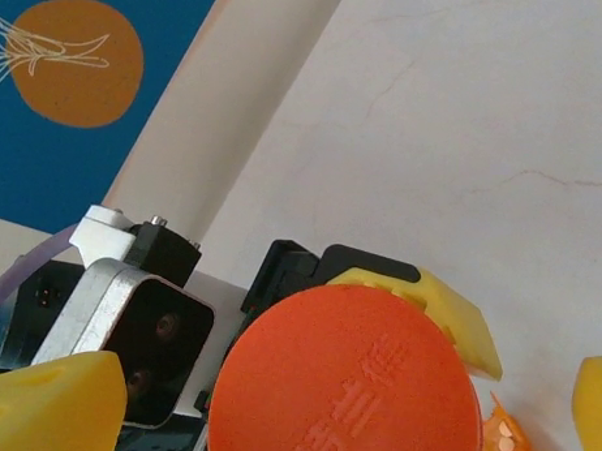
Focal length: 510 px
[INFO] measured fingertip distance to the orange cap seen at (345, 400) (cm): 0.4
